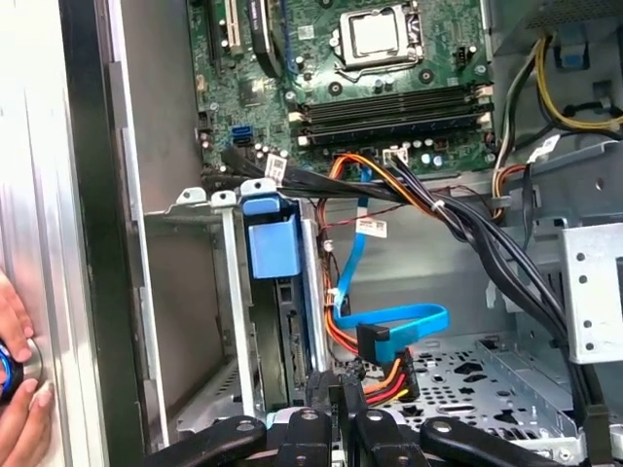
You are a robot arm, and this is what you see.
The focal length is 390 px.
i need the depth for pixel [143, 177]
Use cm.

approximately 23.3cm

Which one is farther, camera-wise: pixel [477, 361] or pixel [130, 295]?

pixel [477, 361]

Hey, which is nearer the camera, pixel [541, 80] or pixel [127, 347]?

pixel [127, 347]

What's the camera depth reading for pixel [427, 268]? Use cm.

approximately 33.4cm

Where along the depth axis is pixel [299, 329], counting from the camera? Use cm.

approximately 19.4cm

